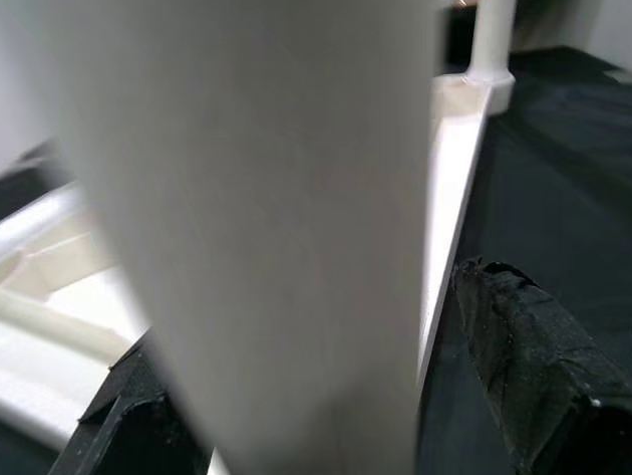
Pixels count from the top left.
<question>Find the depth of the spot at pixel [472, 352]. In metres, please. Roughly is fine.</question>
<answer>0.09 metres.</answer>
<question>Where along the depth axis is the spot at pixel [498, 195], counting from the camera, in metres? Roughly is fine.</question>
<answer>0.26 metres.</answer>
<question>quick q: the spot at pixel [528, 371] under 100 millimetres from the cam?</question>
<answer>Yep.</answer>
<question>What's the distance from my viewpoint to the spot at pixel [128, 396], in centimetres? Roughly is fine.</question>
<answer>6 centimetres.</answer>
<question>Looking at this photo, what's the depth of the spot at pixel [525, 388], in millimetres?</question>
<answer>68 millimetres.</answer>
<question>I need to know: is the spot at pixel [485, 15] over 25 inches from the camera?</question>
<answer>Nope.</answer>
